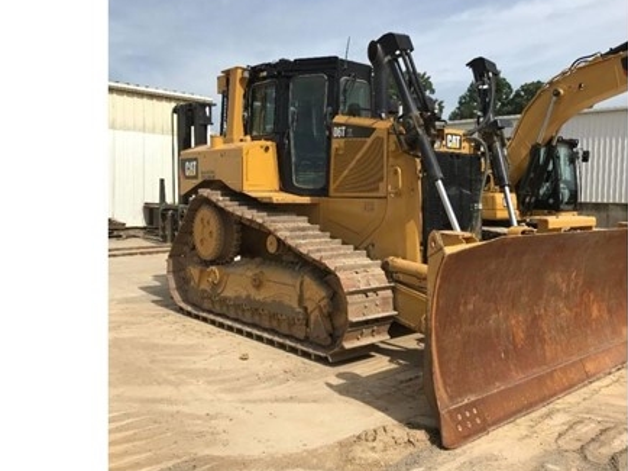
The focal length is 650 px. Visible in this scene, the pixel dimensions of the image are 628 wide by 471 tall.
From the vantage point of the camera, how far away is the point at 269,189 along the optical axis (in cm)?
738

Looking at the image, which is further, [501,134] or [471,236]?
[501,134]

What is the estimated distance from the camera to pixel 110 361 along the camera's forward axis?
5854mm

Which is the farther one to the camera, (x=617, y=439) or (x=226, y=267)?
(x=226, y=267)

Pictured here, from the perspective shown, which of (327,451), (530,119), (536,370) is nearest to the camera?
(327,451)

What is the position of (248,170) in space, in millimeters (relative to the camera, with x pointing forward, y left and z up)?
(7220, 722, 719)

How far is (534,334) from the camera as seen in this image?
492cm

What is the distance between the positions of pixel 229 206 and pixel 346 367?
7.97 ft

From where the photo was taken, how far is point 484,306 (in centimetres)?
455

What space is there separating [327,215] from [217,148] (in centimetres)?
178

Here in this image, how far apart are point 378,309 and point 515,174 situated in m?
5.16

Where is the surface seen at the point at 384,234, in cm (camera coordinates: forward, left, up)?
(629, -69, 1)

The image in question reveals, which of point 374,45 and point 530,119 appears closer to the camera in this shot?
point 374,45

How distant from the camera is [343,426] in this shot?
167 inches

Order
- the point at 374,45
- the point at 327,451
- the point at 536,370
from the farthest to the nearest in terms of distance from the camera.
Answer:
1. the point at 374,45
2. the point at 536,370
3. the point at 327,451

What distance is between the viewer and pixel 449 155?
620 cm

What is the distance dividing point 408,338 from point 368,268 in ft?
3.55

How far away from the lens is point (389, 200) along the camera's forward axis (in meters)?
6.21

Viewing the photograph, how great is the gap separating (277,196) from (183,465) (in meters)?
3.77

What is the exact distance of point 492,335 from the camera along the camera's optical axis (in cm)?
458

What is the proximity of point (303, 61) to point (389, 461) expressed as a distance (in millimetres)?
4710

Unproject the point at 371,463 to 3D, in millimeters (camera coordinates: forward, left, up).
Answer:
(3671, -325, -1292)

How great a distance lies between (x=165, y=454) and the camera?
3.86 m
